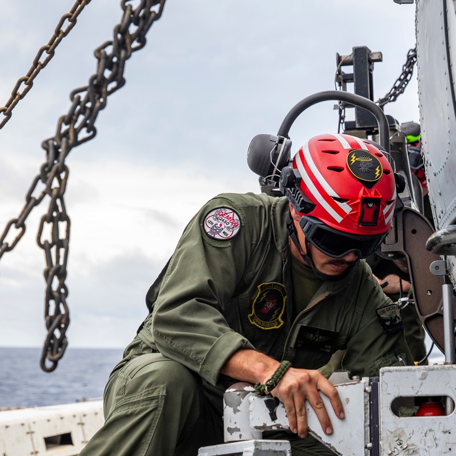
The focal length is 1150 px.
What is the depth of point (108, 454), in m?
2.219
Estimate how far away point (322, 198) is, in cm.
231.9
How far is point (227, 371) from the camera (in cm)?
219.6
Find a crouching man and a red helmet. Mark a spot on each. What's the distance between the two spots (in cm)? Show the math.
Crouching man: pixel (231, 334), depth: about 221.6 cm
Red helmet: pixel (341, 193), depth: about 230.6 cm
Offset in the image plane: about 35.6 cm
Depth offset = 230.6 - 221.6 = 9.0 cm
Total distance = sqrt(offset in the image plane^2 + depth offset^2) = sqrt(35.6^2 + 9.0^2) = 36.7 cm
